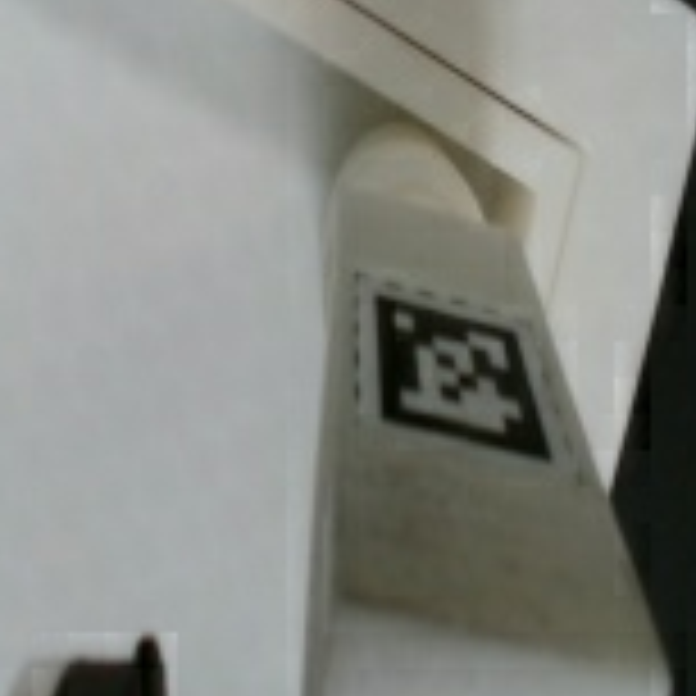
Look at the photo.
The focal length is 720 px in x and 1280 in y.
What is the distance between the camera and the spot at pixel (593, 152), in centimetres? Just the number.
13.2
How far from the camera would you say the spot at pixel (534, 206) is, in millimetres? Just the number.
133
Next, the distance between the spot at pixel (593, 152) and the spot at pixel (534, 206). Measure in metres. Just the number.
0.012
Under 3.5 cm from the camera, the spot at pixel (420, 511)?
no
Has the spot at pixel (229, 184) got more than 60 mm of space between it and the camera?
yes
